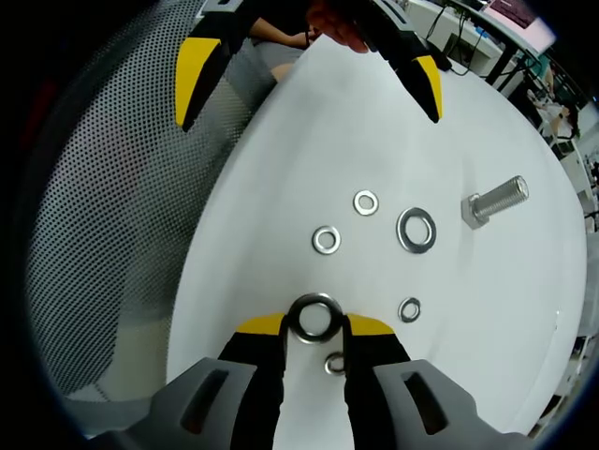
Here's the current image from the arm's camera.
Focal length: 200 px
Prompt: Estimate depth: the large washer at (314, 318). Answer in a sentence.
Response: Relative to the camera, the large washer at (314, 318) sits at a depth of 12.3 centimeters.

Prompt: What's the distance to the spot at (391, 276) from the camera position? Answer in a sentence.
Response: The spot at (391, 276) lies at roughly 12.7 centimeters from the camera.

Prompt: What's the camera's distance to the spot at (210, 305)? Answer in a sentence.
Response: The distance between the camera and the spot at (210, 305) comes out to 12.6 centimeters.

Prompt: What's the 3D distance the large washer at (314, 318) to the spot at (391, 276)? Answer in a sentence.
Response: Going straight from the large washer at (314, 318) to the spot at (391, 276) covers 6.0 centimeters.

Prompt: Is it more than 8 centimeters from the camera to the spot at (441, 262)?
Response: Yes

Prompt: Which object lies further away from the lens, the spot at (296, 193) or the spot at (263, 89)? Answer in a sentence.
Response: Comparing how far the spot at (296, 193) and the spot at (263, 89) are from the camera, the farther is the spot at (263, 89).

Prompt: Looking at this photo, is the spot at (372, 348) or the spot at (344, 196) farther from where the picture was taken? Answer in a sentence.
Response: Between the spot at (372, 348) and the spot at (344, 196), the more distant from the lens is the spot at (344, 196).

